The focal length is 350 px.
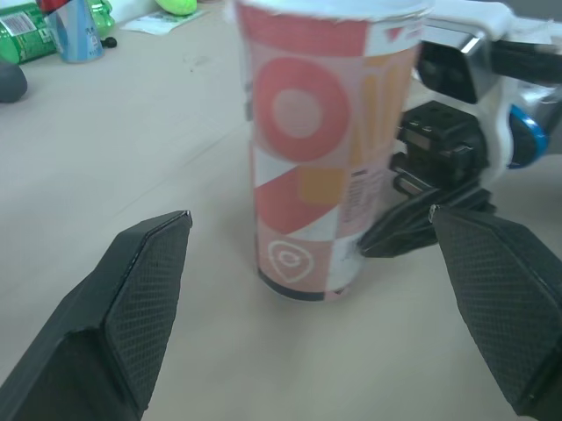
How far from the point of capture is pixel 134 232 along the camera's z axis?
75 mm

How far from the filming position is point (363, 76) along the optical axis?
4.69 inches

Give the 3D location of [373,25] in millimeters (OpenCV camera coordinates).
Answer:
(29, -58, 107)

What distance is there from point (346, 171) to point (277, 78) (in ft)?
0.15

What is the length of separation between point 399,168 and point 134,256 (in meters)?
0.20

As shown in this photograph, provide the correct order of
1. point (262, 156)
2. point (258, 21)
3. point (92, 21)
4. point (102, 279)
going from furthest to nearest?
point (92, 21) → point (262, 156) → point (258, 21) → point (102, 279)

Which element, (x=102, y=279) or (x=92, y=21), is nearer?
(x=102, y=279)

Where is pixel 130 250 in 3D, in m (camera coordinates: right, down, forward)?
(-0.031, 0.008, 0.069)

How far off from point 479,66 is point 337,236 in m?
0.11

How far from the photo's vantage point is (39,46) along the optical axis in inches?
19.05

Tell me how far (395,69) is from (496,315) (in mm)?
88

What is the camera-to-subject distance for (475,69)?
167 millimetres

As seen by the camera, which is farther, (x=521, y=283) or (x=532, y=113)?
(x=532, y=113)

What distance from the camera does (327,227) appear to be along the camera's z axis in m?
0.17

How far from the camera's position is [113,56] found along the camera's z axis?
52.9 cm

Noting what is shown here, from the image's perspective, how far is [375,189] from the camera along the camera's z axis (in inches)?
6.30

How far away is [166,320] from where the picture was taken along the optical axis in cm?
8.0

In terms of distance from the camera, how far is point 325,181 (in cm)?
14.7

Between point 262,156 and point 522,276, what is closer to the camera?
point 522,276

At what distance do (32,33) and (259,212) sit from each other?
49.9cm

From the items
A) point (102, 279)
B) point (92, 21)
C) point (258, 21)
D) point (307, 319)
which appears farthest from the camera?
point (92, 21)

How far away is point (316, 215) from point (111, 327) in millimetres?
113

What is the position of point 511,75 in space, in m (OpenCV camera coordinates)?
(0.113, -0.066, 0.168)
